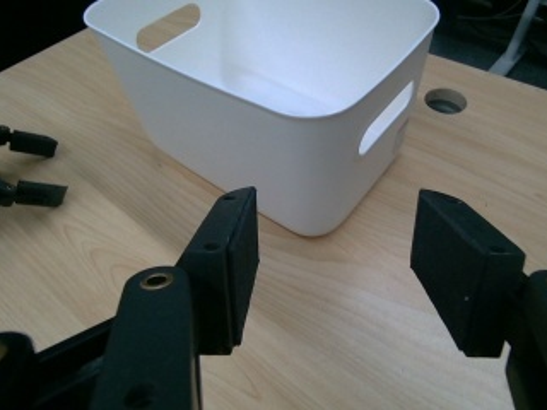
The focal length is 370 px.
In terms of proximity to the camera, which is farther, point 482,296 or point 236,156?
point 236,156

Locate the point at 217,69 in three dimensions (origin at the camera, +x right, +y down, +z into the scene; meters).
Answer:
(-0.067, -0.165, 0.459)

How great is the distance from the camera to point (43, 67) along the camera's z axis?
0.56 meters

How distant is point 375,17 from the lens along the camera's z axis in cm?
32.4

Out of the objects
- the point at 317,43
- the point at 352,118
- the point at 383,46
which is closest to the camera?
the point at 352,118

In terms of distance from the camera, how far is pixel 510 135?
384 mm

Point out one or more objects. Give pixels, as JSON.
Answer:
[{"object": "white plastic bin", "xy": [286, 103]}]

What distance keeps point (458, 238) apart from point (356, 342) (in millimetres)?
221

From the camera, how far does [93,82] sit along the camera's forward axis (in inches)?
20.62

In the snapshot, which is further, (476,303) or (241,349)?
(241,349)

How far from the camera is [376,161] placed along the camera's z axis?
31.0 cm

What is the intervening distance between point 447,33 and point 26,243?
71.95 inches

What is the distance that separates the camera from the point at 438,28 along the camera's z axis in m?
1.66

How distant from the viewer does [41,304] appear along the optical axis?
327 mm

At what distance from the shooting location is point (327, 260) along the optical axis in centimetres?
31.9

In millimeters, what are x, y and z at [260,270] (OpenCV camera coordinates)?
(-10, 57, 321)

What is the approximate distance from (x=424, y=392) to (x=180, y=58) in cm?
39.3

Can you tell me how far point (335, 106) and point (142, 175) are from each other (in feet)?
0.74
